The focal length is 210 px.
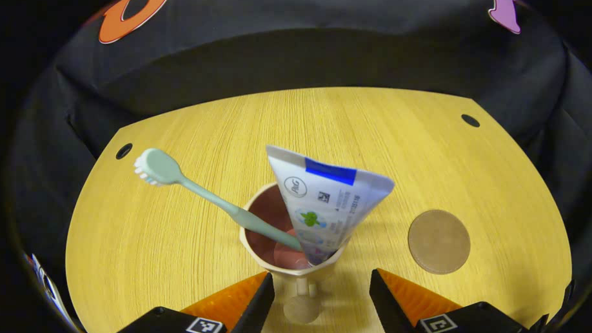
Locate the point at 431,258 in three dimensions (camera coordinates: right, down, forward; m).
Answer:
(0.150, 0.114, 0.173)

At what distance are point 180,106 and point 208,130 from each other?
14.9cm

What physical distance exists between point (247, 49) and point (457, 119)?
1.588ft

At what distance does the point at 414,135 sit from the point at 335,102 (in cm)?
17.4

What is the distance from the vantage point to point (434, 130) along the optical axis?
33.0 cm

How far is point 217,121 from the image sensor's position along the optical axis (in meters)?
0.400

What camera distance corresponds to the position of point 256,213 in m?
0.147

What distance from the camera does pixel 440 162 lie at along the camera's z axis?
271 mm

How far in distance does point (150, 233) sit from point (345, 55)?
0.484 m

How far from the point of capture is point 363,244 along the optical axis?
0.654 feet

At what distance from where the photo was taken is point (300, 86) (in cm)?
41.6

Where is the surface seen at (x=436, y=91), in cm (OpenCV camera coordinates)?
(34.2, -23.2, 40.3)

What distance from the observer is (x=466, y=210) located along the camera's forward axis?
20.6 cm

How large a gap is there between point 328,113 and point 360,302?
34.8 cm

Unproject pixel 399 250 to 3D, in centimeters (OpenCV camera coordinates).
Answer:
(11.3, 10.3, 18.8)

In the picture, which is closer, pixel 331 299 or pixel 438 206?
pixel 331 299

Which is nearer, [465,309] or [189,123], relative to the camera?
[465,309]

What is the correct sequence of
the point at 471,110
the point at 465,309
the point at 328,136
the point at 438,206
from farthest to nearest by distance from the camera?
1. the point at 471,110
2. the point at 328,136
3. the point at 438,206
4. the point at 465,309

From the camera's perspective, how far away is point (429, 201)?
0.739 feet

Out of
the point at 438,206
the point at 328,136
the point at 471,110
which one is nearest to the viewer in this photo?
the point at 438,206

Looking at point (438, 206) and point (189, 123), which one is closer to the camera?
point (438, 206)

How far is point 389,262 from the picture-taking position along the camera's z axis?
0.590 feet

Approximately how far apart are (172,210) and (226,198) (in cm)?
9.0
